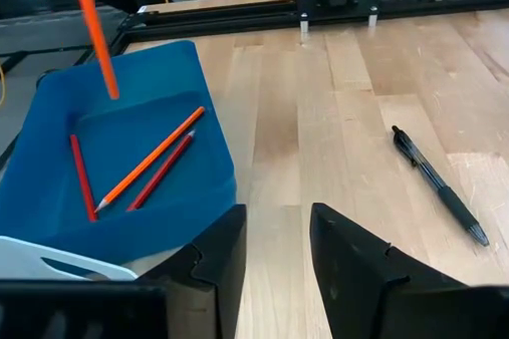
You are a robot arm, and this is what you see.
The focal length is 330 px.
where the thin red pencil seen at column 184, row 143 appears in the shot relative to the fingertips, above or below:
above
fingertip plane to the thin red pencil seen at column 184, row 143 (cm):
24.6
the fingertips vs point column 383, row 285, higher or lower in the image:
higher
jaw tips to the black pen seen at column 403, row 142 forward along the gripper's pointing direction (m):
0.210
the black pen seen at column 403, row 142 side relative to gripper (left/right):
right
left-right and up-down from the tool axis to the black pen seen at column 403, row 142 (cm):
13.9 to the right, then 3.6 down
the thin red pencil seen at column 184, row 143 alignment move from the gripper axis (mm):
84 to the left, then 48 down
